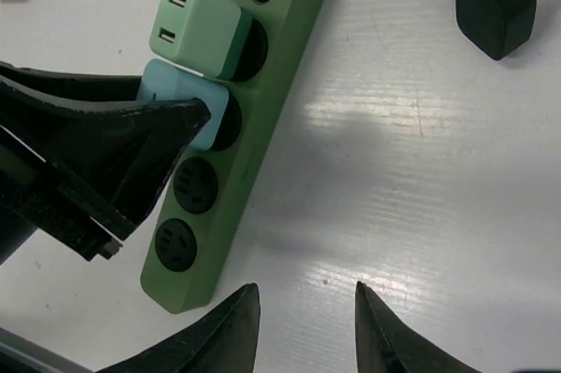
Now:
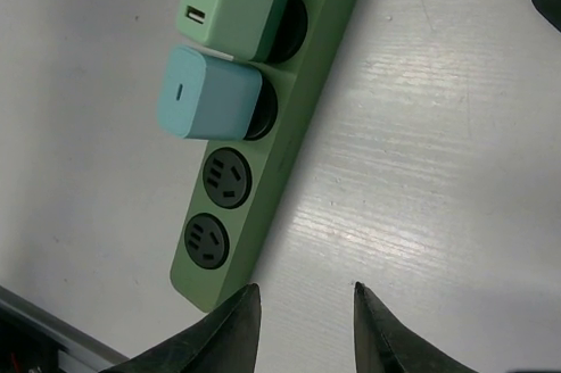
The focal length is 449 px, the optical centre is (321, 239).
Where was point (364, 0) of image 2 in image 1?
[321, 23]
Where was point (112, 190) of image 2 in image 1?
hidden
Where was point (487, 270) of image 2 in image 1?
[446, 258]
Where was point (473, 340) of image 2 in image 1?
[438, 327]
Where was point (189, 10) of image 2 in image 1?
[161, 32]
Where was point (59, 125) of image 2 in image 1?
hidden
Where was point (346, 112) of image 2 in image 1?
[310, 123]
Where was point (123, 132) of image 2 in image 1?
hidden
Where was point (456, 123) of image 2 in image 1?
[408, 126]
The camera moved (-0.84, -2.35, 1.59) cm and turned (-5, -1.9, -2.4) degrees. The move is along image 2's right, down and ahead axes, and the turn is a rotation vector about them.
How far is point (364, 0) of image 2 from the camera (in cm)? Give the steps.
Match in image 1: (321, 23)
Lens distortion: small
Corrected for the turn = (321, 23) rotated by (5, 1.9, 2.4) degrees = (347, -27)
Disparity in y = -27 - 0 = -27 px
Pixels from centre = -27 - 239 = -266 px
Depth = (focal length * move down - pixels from centre * move ahead) / disparity = (449 * (-2.35) - (-266) * 1.59) / (-27) = (-1055.15 - (-422.94)) / (-27) = -632.21 / (-27) = 23.4 cm
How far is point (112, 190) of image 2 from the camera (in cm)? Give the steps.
Match in image 1: hidden, so can't triangulate
Estimated depth ~ 36.9 cm
